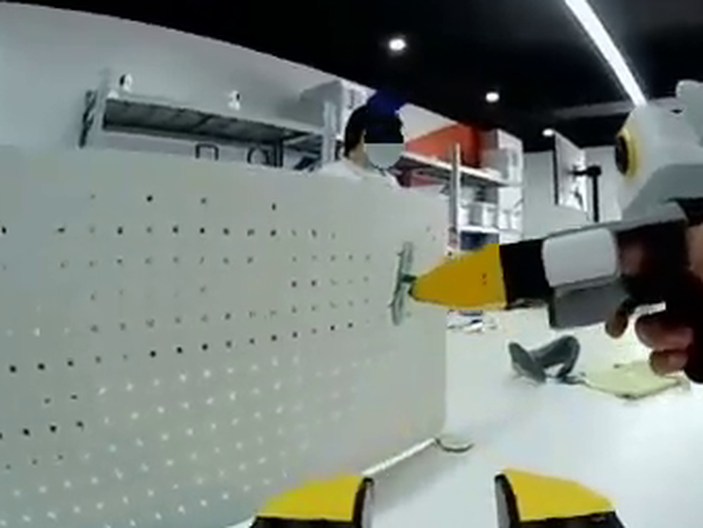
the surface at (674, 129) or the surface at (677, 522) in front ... the surface at (674, 129)
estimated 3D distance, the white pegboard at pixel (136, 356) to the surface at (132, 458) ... 9.2 cm
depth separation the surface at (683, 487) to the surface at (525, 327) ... 114.5 cm
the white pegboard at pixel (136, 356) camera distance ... 33.8 cm
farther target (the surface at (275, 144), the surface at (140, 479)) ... the surface at (275, 144)
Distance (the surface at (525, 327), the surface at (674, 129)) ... 146.9 cm
